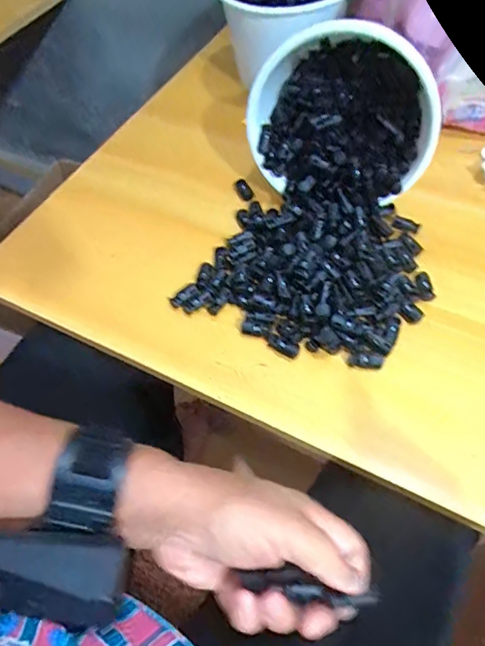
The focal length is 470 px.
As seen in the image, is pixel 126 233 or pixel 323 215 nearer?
pixel 323 215

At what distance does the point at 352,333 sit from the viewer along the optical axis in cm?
39.6

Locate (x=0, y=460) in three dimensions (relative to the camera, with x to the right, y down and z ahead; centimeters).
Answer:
(-11.9, 6.7, 22.9)

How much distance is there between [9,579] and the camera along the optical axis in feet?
0.689

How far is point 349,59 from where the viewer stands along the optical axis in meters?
0.458

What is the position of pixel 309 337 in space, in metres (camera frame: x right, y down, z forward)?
(0.057, 0.013, 0.400)

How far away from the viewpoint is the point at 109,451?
25.5 centimetres

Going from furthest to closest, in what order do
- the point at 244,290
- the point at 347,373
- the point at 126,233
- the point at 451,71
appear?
the point at 126,233 > the point at 451,71 > the point at 244,290 > the point at 347,373

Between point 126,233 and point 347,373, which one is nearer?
point 347,373

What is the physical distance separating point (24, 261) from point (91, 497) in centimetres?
35.1

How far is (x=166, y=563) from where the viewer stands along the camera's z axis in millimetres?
258

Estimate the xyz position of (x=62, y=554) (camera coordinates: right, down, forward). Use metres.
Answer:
(-0.083, 0.108, 0.217)

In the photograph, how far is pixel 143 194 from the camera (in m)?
0.562

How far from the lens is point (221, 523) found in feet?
0.797

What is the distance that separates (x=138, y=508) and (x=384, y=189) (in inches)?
14.34

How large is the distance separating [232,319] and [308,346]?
0.073m

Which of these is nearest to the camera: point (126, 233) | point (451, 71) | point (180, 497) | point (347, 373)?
point (180, 497)

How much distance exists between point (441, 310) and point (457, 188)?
6.51 inches

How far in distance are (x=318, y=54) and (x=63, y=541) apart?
48.1cm

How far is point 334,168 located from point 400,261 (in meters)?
0.109

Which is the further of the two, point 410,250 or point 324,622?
point 410,250

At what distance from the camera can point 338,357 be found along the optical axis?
0.396 m

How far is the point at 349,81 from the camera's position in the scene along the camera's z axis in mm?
445
